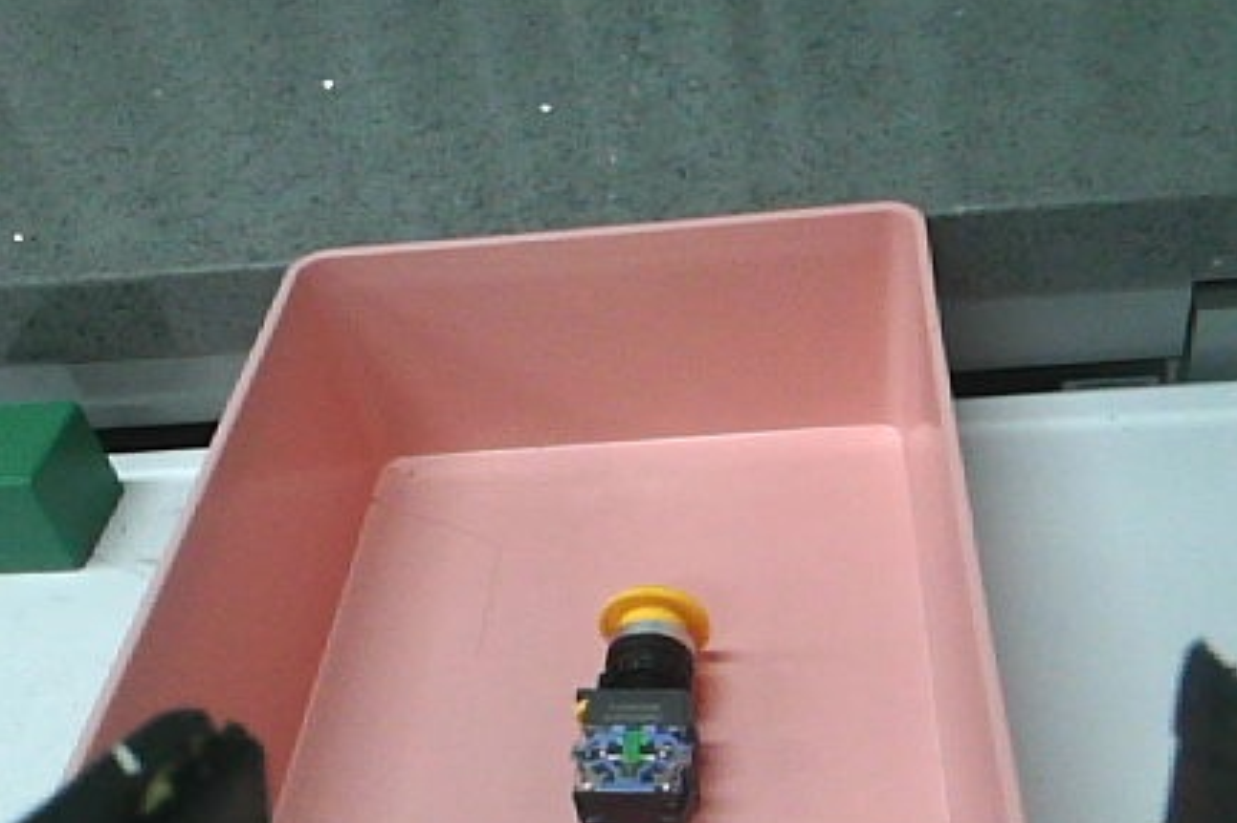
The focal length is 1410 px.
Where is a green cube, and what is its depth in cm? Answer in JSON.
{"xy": [18, 488], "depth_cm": 54.5}
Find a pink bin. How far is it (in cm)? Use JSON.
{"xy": [486, 434], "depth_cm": 58.7}
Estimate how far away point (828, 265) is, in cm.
52.8
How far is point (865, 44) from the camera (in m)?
0.641
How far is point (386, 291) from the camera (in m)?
0.542
